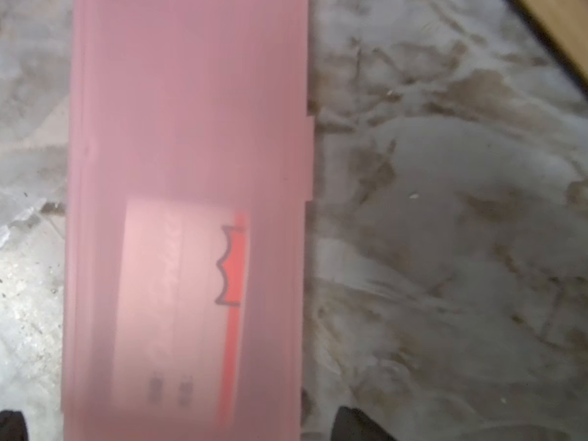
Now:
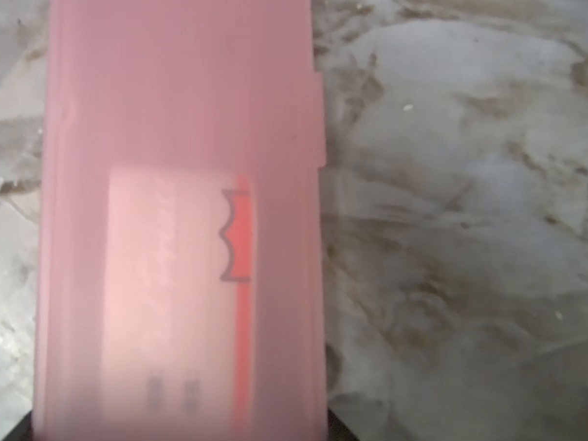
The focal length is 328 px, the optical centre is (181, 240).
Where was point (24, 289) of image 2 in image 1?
[53, 299]
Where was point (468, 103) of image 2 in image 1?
[468, 202]
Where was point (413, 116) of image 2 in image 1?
[416, 205]
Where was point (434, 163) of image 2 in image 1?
[427, 251]
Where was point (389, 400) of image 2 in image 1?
out of view
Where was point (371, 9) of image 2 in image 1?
[400, 98]
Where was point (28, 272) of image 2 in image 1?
[59, 285]
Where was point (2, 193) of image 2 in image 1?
[43, 212]
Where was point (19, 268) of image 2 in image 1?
[51, 281]
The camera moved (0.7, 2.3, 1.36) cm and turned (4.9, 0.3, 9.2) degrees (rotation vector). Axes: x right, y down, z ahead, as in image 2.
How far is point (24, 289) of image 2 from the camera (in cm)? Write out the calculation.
Match in image 1: (53, 299)
Lens distortion: small
Corrected for the turn = (53, 299) rotated by (-4.9, -0.3, -9.2) degrees = (62, 349)
Disparity in y = 349 - 289 = 60 px
Pixels from centre = 349 - 240 = 109 px
Depth = (focal length * move down - pixels from centre * move ahead) / disparity = (328 * 2.3 - 109 * 1.36) / 60 = (754.4 - 148.24) / 60 = 606.16 / 60 = 10.1 cm
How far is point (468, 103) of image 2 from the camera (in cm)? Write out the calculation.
Match in image 1: (468, 202)
Lens distortion: small, but non-square pixels can throw off triangulation
Depth by eye: about 10.9 cm
